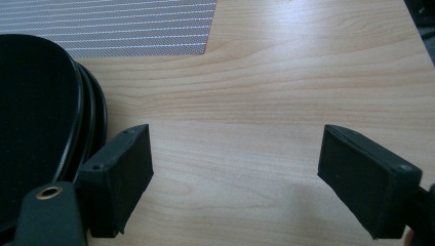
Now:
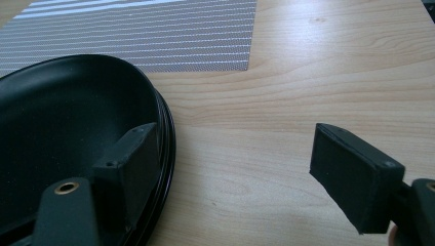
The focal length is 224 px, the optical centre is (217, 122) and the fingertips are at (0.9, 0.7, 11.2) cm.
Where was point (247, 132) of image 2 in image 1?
[196, 124]
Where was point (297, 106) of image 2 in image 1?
[253, 93]
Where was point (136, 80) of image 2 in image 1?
[64, 65]
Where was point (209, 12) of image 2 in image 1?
out of view
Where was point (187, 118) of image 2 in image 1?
[133, 108]
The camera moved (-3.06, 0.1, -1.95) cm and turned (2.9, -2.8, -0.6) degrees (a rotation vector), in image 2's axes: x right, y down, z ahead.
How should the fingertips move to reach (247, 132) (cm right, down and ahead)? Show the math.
Match in image 1: (196, 124)
Lens distortion: small
With the camera's turn undone = (196, 124) rotated by (-2.9, 2.8, 0.6) degrees = (207, 135)
Shift in x = 207 - 247 = -40 px
Pixels from centre = 207 - 217 = -10 px
Depth = (focal length * move right - pixels from centre * move ahead) / shift = (224 * (-3.06) - (-10) * (-1.95)) / (-40) = (-685.44 - 19.5) / (-40) = -704.94 / (-40) = 17.6 cm
Right of the camera = (x - centre x) * depth / focal length = (247 - 217) * 17.6 / 224 = 2.4 cm
Down from the camera = (y - centre y) * depth / focal length = (132 - 122) * 17.6 / 224 = 0.8 cm
From the fingertips = (right, down, depth) - fingertips = (2.4, 0.8, 17.6) - (0.9, 0.7, 11.2) = (1.5, 0.1, 6.4) cm
Would the fingertips close on that exact spot? no
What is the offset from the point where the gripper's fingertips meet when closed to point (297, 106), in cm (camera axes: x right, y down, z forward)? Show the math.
Match in image 1: (253, 93)
Lens distortion: small
With the camera's turn undone = (253, 93) rotated by (-2.9, 2.8, 0.6) degrees = (264, 105)
Shift in x = 264 - 297 = -33 px
Pixels from centre = 264 - 217 = 47 px
Depth = (focal length * move right - pixels from centre * move ahead) / shift = (224 * (-3.06) - 47 * (-1.95)) / (-33) = (-685.44 - (-91.65)) / (-33) = -593.79 / (-33) = 18.0 cm
Right of the camera = (x - centre x) * depth / focal length = (297 - 217) * 18.0 / 224 = 6.4 cm
Down from the camera = (y - centre y) * depth / focal length = (106 - 122) * 18.0 / 224 = -1.3 cm
From the fingertips = (right, down, depth) - fingertips = (6.4, -1.3, 18.0) - (0.9, 0.7, 11.2) = (5.5, -2.0, 6.8) cm
Would the fingertips close on that exact spot? no
